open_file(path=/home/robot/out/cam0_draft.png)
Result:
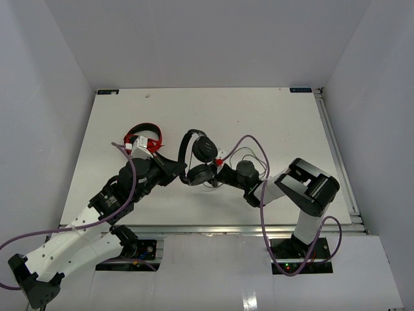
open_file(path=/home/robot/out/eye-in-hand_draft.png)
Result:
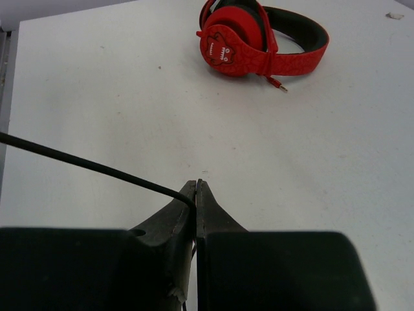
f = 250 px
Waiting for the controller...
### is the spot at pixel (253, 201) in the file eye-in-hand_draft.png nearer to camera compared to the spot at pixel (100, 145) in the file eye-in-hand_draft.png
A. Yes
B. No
A

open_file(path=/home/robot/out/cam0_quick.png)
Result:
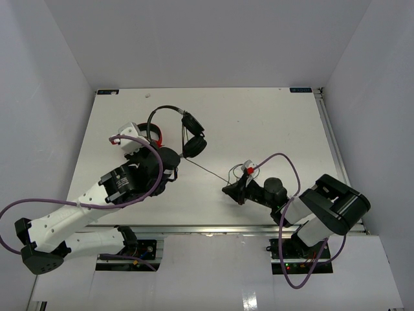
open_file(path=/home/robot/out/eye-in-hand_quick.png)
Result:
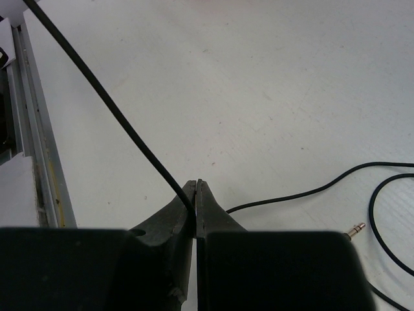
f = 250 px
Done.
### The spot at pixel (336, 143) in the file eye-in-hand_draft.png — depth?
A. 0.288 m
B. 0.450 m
A

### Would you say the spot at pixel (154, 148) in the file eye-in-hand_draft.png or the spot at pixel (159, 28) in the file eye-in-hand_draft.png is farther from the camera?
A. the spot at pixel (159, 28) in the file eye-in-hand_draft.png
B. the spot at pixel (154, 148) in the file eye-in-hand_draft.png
A

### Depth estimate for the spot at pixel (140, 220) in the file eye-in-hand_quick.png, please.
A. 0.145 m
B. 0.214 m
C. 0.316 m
B

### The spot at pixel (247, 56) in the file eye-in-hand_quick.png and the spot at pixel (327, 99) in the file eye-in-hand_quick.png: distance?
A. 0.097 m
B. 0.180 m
A

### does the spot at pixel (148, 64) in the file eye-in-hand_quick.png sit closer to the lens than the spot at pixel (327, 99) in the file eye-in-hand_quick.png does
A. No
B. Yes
A

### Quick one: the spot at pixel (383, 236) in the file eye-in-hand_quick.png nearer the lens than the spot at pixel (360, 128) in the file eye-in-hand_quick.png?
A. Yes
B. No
A

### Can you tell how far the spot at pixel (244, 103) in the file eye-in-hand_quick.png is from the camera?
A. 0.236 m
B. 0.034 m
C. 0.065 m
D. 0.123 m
A

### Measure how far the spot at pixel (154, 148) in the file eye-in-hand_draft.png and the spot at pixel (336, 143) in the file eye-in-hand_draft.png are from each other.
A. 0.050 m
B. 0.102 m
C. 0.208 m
C

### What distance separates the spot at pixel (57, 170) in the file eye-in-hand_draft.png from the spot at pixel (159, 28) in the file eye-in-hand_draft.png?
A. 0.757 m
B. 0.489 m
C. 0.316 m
C

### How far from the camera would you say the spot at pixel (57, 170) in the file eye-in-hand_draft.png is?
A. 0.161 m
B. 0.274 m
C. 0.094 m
B

